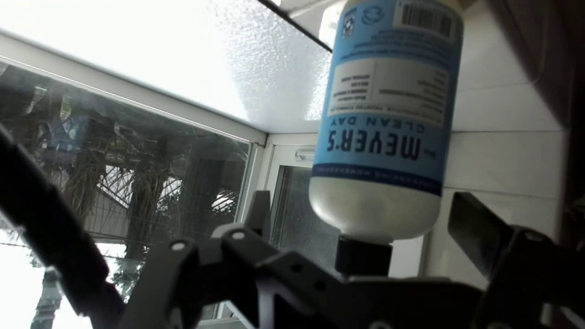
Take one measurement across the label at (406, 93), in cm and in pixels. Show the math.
Actual span ≈ 5.8 cm
Endpoints: (328, 82), (453, 101)
Span in the image = sqrt((453 - 328)^2 + (101 - 82)^2) = 126 px
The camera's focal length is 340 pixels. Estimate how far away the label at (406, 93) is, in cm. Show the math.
Depth = focal length * actual span / span in the image = 340 * 5.8 / 126 = 15.7 cm
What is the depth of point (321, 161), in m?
0.159
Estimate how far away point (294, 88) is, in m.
0.343
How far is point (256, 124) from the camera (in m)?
0.556
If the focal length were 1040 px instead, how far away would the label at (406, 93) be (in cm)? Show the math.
Depth = focal length * actual span / span in the image = 1040 * 5.8 / 126 = 47.9 cm
